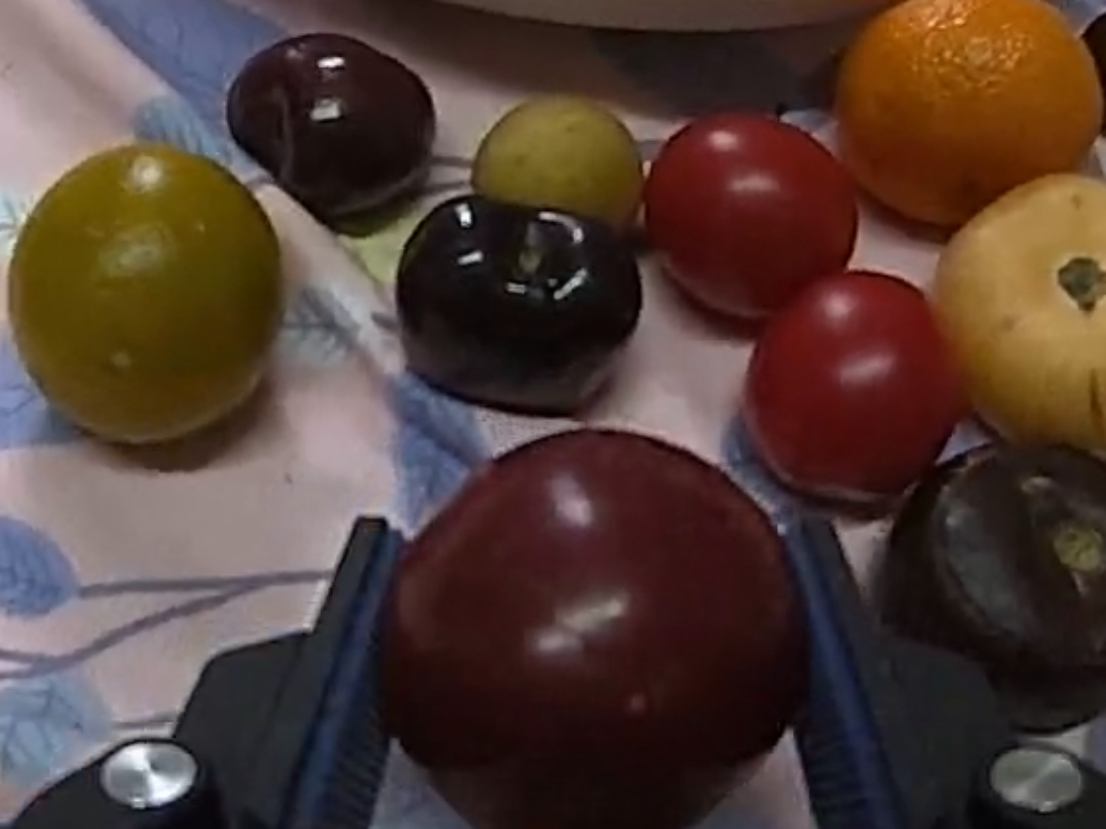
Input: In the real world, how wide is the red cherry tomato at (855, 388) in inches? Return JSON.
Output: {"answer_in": 1.2}
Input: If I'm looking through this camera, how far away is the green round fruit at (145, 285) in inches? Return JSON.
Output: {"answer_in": 5.7}
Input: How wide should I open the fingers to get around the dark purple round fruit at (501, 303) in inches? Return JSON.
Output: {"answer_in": 1.3}
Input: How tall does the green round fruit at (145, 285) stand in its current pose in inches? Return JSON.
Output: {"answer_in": 1.3}
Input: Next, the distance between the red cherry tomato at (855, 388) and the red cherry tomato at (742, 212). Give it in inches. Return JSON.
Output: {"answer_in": 1.3}
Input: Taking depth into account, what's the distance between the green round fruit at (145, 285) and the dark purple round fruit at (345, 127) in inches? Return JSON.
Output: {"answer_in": 1.9}
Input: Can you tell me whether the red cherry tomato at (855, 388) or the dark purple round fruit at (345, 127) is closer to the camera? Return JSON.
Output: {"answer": "red cherry tomato"}
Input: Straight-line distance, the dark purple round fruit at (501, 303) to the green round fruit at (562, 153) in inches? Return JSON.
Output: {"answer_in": 1.2}
